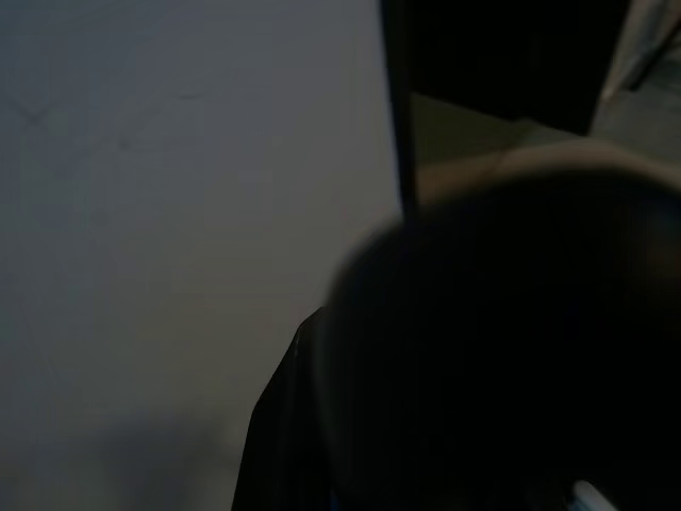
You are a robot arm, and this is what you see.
point (116, 262) observed depth - 27.3 cm
farther from viewpoint point (52, 246) vs point (243, 71) - Point (243, 71)
range to point (164, 165) - 26.6 cm
